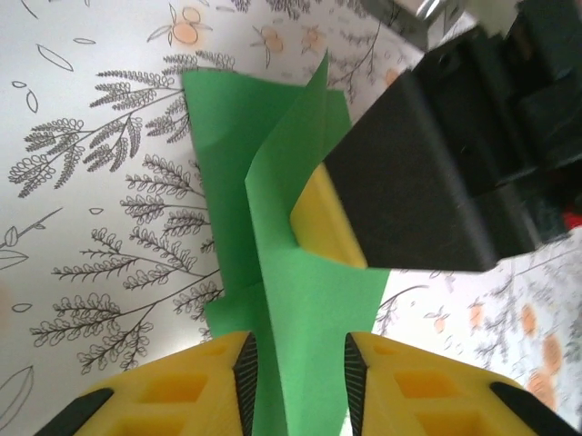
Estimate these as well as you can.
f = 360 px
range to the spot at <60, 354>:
113 millimetres
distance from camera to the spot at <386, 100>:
100 millimetres
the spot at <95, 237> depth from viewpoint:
125 millimetres
